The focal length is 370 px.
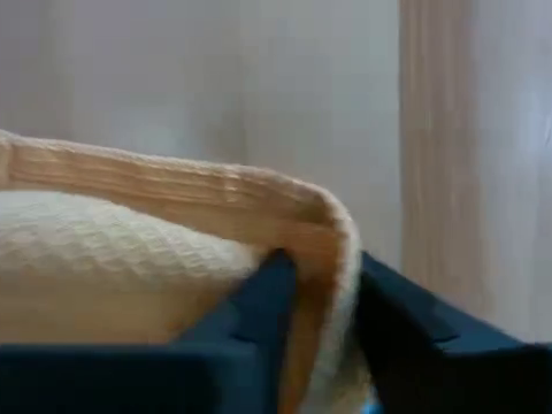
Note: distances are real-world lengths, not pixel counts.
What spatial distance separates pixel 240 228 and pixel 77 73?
0.061 metres

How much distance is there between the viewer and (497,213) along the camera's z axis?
0.116 m

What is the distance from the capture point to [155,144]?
0.106 metres

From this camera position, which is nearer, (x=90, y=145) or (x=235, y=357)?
(x=235, y=357)

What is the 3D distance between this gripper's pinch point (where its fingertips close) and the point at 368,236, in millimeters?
17

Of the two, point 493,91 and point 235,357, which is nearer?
point 235,357

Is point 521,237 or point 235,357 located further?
point 521,237

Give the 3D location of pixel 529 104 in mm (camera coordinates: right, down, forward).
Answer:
(80, -32, 113)

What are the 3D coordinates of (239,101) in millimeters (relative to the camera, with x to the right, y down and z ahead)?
(-10, -30, 106)

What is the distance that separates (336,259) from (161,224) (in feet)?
0.146

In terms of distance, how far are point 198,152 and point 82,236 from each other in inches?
1.45

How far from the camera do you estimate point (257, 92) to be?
10.6cm

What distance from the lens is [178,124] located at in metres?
0.106

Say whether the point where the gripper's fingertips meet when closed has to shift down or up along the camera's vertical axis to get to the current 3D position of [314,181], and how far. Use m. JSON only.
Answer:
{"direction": "up", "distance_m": 0.027}

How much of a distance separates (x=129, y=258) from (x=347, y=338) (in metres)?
0.055

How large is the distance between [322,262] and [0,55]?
99 mm

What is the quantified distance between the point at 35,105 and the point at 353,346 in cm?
10.4

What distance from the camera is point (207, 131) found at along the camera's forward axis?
10.7 cm

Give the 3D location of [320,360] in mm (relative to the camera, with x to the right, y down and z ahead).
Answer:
(10, 35, 85)

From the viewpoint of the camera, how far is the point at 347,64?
0.107 metres

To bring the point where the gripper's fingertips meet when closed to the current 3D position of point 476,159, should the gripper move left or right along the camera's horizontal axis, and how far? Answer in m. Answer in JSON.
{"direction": "right", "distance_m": 0.047}

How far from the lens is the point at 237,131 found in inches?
4.21

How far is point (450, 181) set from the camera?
11.3 centimetres

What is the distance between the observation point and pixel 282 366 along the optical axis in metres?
0.089

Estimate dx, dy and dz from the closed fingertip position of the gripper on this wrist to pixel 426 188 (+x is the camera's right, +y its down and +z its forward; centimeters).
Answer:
(3.0, -2.5, 0.5)
